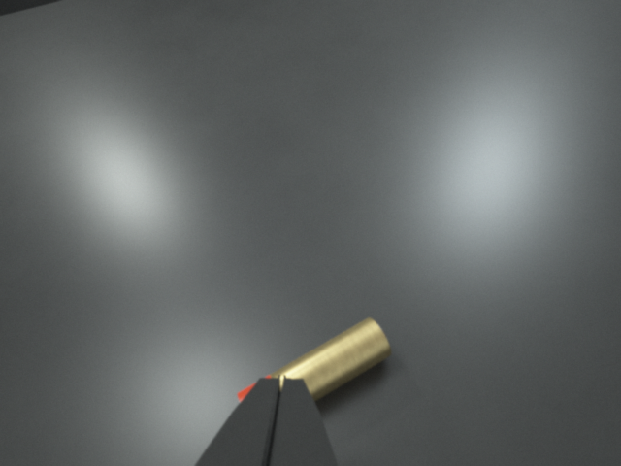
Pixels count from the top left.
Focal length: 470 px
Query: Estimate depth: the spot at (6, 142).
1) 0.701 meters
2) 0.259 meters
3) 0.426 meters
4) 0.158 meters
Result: 2
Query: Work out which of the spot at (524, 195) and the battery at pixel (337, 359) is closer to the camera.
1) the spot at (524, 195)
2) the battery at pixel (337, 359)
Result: 2
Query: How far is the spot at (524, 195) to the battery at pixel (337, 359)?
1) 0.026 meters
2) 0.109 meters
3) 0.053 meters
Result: 2
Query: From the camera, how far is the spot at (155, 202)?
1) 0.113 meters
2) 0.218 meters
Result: 2
